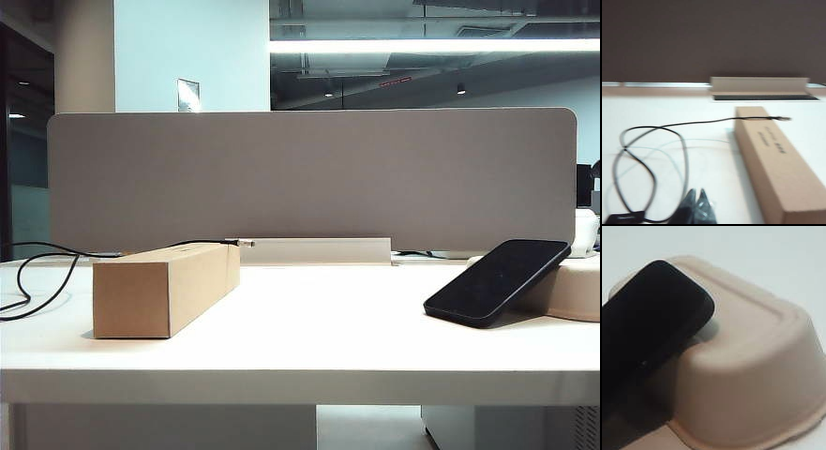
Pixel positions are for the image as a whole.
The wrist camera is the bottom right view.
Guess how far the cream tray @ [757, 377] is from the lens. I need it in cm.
26.7 centimetres

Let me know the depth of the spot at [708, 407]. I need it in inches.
10.7 inches

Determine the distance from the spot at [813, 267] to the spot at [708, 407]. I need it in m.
0.212 metres

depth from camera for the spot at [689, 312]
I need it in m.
0.277 metres

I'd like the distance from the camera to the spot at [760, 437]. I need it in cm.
27.8 centimetres

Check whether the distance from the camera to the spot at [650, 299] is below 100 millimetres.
no

